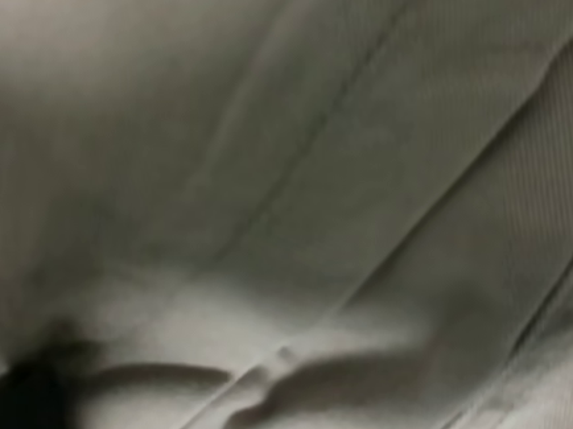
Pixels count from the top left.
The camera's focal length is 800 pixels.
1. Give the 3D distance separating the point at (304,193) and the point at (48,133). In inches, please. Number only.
1.4
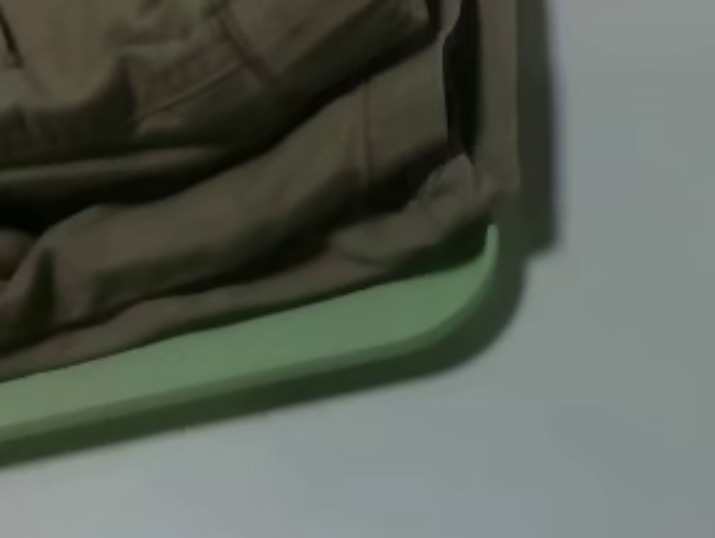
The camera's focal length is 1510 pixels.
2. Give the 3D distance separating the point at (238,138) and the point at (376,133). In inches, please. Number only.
1.6
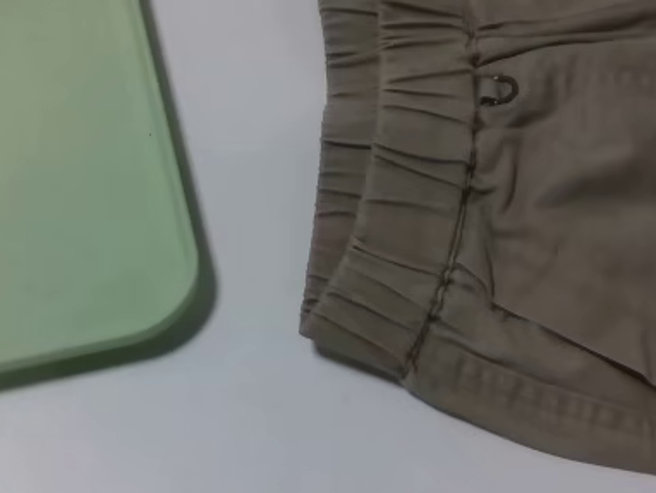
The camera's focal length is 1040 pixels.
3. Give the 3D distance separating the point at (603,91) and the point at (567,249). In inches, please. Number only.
3.3
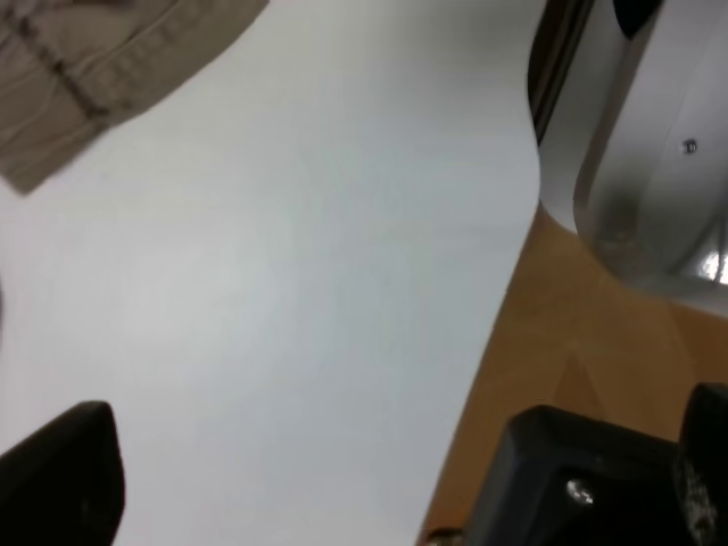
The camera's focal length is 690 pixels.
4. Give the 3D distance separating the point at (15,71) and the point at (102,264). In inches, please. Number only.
3.2
